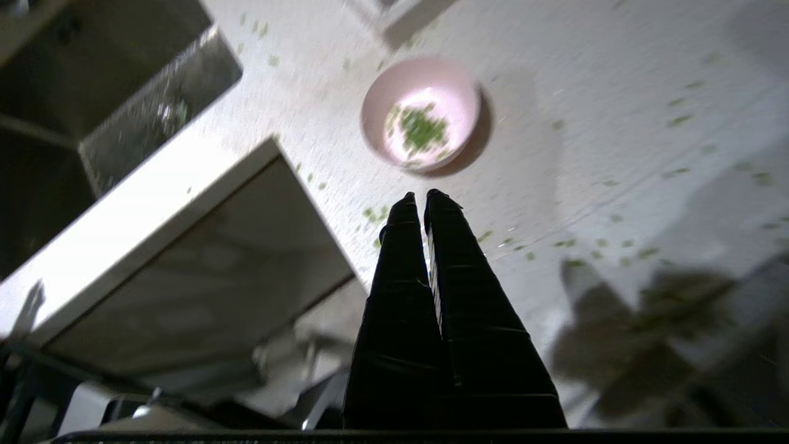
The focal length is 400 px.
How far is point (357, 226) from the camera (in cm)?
42.5
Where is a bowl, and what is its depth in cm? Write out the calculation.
Location: (423, 93)
Opposite edges: (393, 164), (445, 60)
Apparent size = sqrt((445 - 393)^2 + (164 - 60)^2) = 116 px
True size: about 11.2 cm
Depth = focal length * true size / apparent size = 400 * 11.2 / 116 = 38.6 cm
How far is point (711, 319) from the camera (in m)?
0.31
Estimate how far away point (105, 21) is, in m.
0.72
